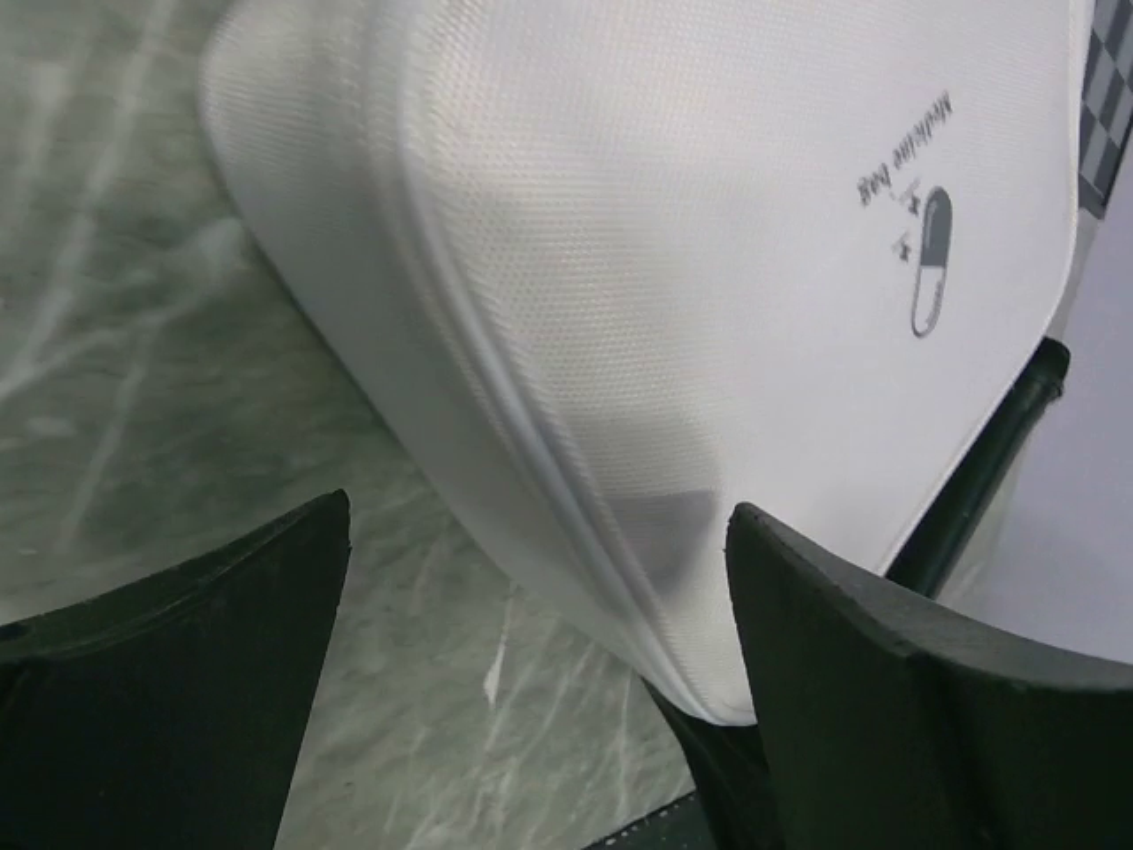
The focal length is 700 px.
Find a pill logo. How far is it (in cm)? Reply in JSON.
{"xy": [939, 208], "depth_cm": 19.1}
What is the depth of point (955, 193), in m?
0.194
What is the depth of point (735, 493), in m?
0.171
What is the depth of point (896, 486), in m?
0.227
